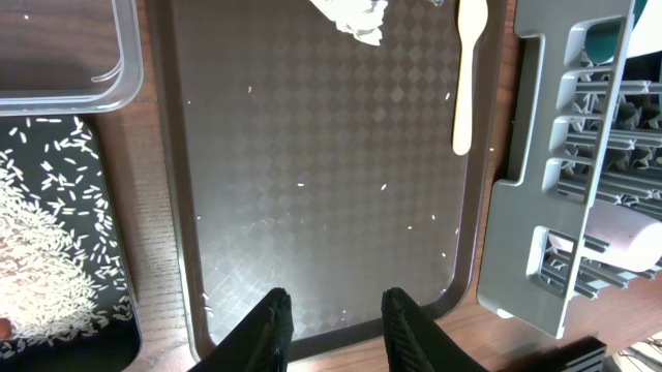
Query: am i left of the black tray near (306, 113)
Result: no
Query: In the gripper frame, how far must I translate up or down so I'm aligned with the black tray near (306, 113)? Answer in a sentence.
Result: That's 5 millimetres up, gripper frame.
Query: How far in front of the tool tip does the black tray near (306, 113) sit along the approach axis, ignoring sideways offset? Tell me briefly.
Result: Approximately 205 millimetres.
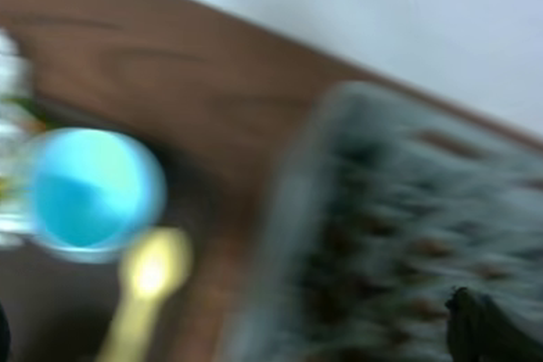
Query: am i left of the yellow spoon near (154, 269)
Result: no
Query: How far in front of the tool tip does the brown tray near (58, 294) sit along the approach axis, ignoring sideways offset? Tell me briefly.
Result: Approximately 177 millimetres.
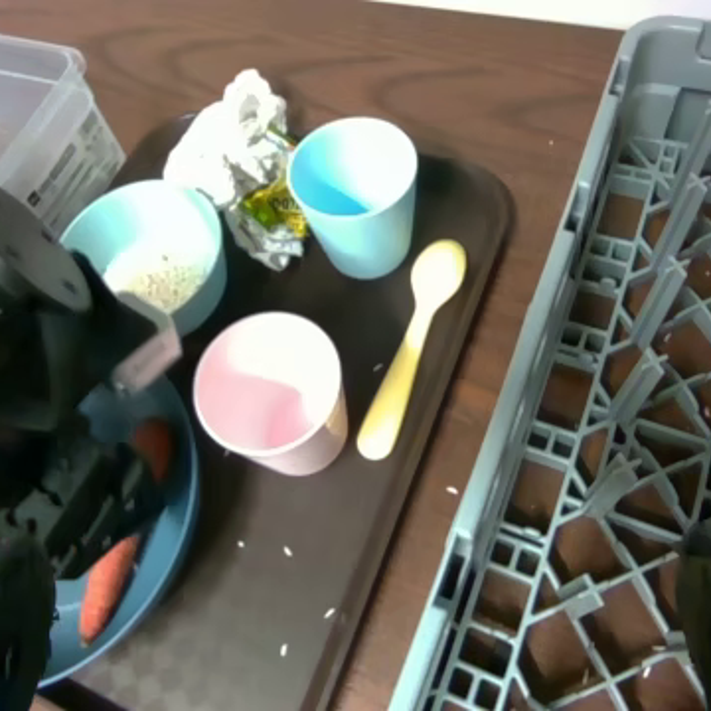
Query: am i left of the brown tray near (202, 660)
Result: no
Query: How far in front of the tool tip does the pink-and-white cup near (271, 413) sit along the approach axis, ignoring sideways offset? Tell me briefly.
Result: Approximately 268 millimetres.
